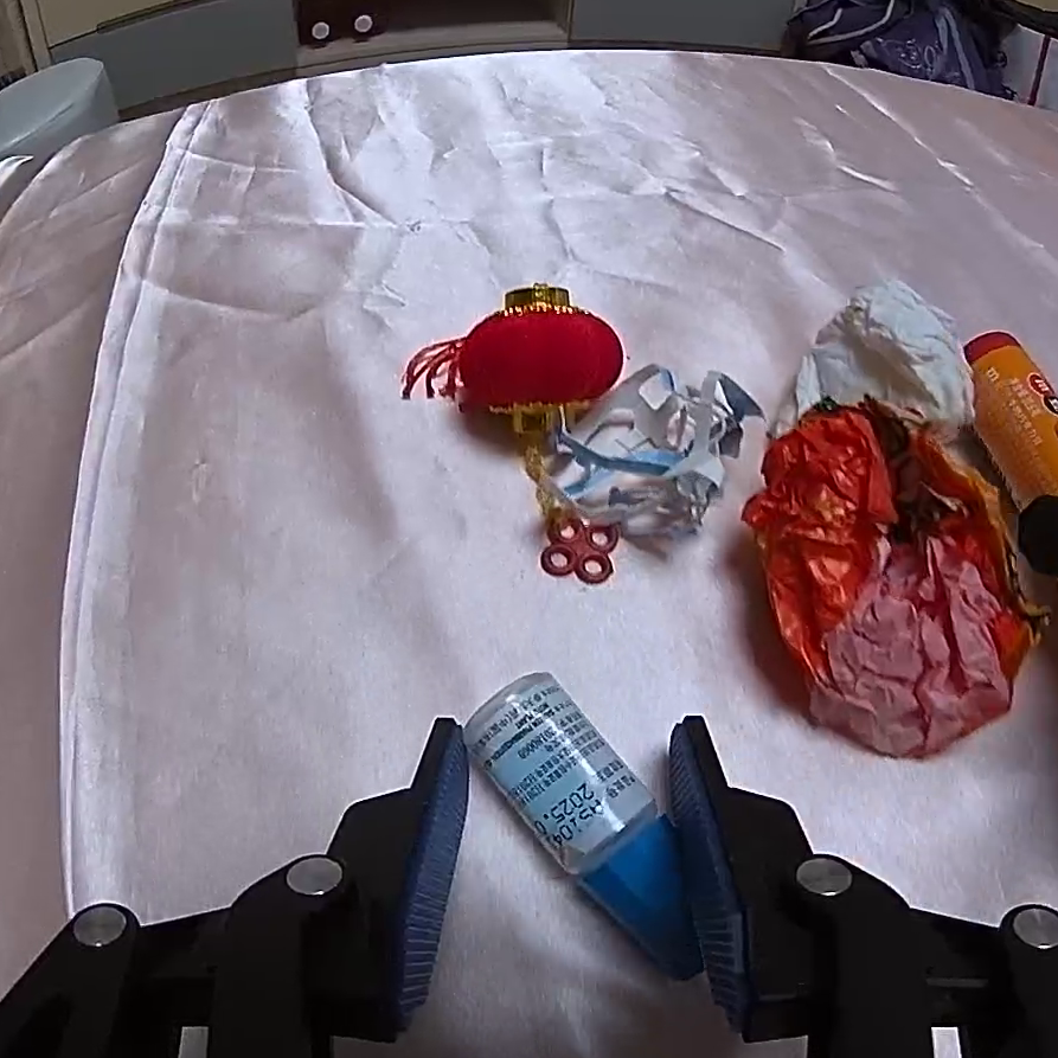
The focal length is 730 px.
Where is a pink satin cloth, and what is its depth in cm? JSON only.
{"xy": [305, 571], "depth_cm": 14.7}
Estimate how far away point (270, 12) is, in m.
0.938
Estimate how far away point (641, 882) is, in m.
0.103
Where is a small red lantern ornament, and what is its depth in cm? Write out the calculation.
Position in the image: (542, 352)
Opposite edges: (481, 321), (544, 417)
Size in pixels = √((544 − 481)² + (417 − 321)²) = 115 px
True size ≈ 2.5 cm
Depth = focal length × true size ÷ size in pixels = 730 × 2.5 ÷ 115 = 15.9 cm
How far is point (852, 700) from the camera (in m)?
0.127
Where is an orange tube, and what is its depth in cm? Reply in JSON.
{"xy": [1042, 448], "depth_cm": 15.6}
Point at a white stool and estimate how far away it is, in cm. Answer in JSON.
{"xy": [68, 101], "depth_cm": 69.0}
